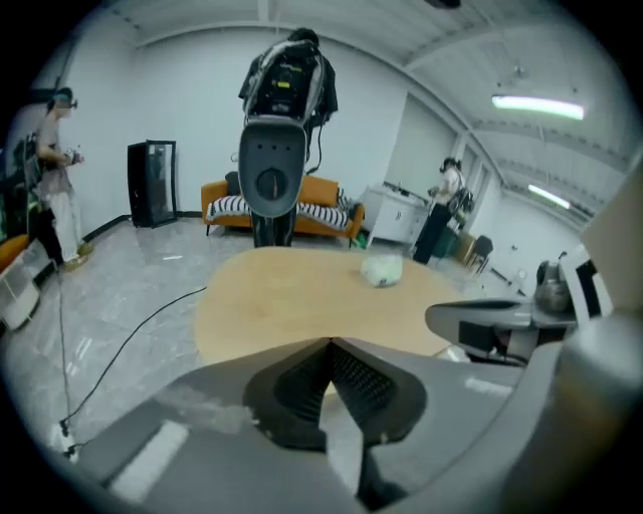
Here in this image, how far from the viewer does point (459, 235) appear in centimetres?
267.4

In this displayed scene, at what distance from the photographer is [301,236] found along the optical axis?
181.5cm

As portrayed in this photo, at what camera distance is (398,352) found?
0.248 ft

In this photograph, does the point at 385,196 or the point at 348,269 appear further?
the point at 385,196

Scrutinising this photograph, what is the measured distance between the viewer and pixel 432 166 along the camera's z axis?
2271mm

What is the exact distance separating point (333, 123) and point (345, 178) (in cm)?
76.9

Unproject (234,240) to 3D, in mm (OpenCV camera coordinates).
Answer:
(-978, -221, 1480)

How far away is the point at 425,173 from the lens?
2332 millimetres

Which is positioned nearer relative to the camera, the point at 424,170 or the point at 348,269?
the point at 348,269

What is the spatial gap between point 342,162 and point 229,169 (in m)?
1.524

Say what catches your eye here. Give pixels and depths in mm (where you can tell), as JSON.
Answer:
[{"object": "tall dark machine", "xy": [273, 176]}, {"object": "white packet", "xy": [382, 269], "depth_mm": 497}, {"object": "orange sofa", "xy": [328, 197], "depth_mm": 1872}]

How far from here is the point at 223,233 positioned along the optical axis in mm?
1548

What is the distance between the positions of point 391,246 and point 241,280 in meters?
2.366

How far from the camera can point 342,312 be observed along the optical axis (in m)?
0.382

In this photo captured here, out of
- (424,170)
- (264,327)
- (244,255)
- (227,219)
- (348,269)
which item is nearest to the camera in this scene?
(264,327)

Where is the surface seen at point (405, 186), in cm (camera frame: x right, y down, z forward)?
(144.3, -136.0, 240.9)

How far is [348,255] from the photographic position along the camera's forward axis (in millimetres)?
674

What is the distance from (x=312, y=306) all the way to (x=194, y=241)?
164.6cm
